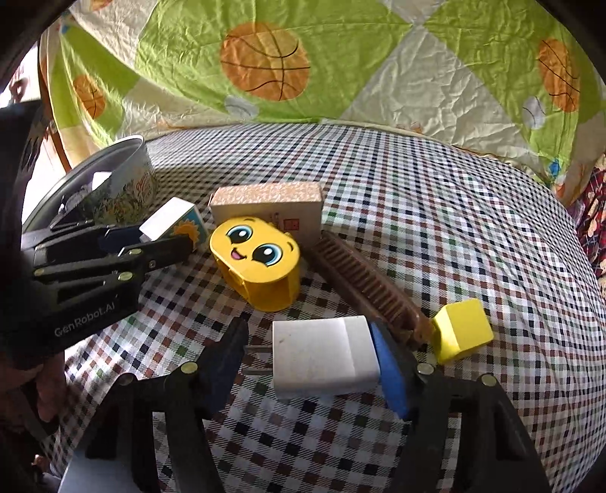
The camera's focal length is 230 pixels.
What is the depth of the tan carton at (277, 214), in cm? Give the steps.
True size ≈ 7.4 cm
Opposite edges: (211, 214), (321, 214)
Apparent size = 321 - 211 = 110 px
Depth = focal length * true size / apparent size = 230 * 7.4 / 110 = 15.5 cm
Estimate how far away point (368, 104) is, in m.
0.308
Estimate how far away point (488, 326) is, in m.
0.098
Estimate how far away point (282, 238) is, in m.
0.135
